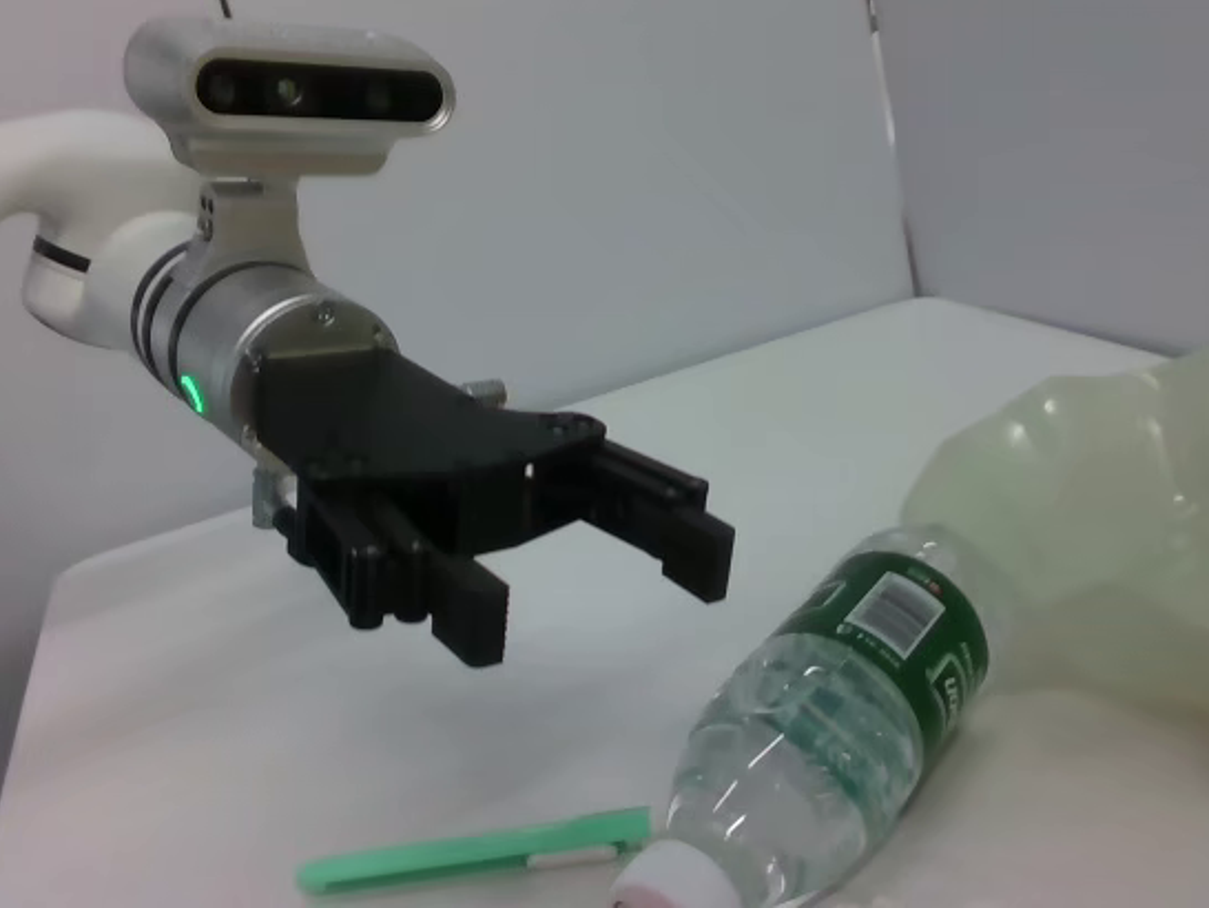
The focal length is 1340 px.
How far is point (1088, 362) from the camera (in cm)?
74.7
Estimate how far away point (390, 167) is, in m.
0.83
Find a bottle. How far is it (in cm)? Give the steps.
Location: (809, 754)
Edges: (725, 684), (910, 798)
Span in pixels = √((910 − 725)² + (798 − 684)²) = 217 px
Real span ≈ 6.0 cm
Depth = focal length × real span / span in pixels = 1340 × 6.0 / 217 = 37.1 cm
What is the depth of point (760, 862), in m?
0.34
